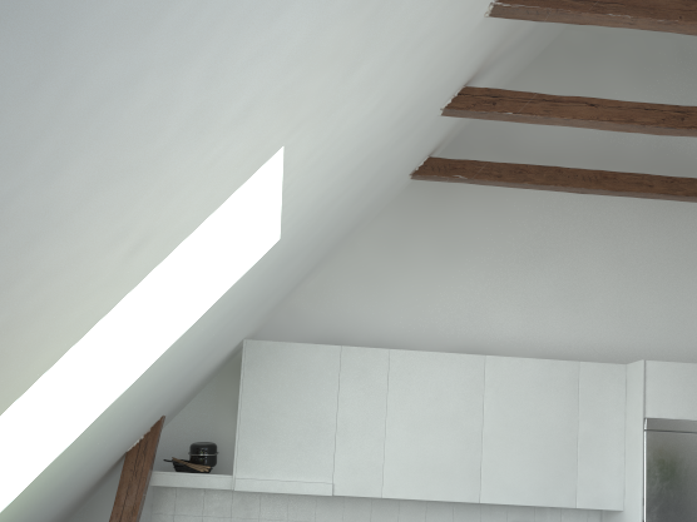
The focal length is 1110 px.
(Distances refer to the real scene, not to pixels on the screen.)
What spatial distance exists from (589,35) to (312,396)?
3.28 metres

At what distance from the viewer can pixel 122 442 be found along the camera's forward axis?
601 centimetres

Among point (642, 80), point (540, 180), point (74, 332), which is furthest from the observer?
point (642, 80)

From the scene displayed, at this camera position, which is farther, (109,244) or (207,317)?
(207,317)

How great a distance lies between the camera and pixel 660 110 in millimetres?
5877

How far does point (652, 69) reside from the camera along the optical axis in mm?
7822

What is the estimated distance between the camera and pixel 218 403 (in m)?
7.19

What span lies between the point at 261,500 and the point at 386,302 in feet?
4.97

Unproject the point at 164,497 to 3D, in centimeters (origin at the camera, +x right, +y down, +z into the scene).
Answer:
(-116, 149, 705)

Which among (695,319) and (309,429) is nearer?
(309,429)

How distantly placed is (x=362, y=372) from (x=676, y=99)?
3042 mm

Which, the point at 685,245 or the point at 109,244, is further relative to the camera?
the point at 685,245

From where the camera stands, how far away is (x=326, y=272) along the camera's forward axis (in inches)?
291

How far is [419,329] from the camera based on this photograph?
737 cm

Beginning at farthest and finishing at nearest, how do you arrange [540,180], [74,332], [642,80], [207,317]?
[642,80] > [540,180] > [207,317] > [74,332]

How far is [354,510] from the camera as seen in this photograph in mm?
7116

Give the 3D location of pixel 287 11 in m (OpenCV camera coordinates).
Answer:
(-0.13, -0.55, 2.46)

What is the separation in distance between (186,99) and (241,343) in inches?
182

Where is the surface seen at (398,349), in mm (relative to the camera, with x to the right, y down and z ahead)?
(307, 550, 6862)

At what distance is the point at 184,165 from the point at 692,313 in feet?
18.1

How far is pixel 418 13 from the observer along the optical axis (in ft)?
11.6

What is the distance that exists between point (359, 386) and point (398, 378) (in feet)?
0.80

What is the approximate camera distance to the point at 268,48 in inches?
101
